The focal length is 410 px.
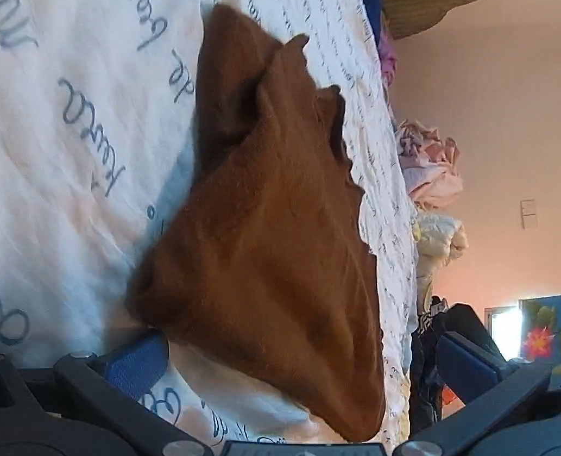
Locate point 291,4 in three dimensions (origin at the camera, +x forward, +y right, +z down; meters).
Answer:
(0.331, 0.008, -0.206)

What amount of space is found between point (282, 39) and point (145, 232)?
0.227m

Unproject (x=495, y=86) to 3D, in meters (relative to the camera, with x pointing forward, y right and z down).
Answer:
(2.041, 1.255, -0.846)

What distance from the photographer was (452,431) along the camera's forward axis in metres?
0.063

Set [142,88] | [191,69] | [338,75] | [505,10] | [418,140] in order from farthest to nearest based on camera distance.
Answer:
[505,10]
[418,140]
[338,75]
[191,69]
[142,88]

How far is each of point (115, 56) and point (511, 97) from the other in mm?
2463

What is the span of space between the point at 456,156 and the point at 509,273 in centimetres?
125.1

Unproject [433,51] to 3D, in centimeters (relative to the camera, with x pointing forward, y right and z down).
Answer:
(214.0, 90.3, -106.4)

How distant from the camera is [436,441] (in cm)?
6.0

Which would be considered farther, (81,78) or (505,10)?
(505,10)

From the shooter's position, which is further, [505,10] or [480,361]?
[505,10]

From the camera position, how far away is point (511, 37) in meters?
1.959

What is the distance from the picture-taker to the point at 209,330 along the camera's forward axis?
0.156m

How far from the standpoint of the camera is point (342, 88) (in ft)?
1.611

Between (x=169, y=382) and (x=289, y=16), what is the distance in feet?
1.006

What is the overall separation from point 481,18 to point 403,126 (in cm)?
136.1

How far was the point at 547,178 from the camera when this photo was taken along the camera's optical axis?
6.535 ft

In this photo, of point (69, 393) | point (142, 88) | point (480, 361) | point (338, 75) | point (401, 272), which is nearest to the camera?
point (69, 393)

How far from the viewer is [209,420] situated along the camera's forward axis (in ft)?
0.571

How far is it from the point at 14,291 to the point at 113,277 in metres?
0.041

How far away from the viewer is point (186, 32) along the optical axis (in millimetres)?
172

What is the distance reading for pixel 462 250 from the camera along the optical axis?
1.126 m

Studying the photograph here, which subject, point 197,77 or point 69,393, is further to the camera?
point 197,77
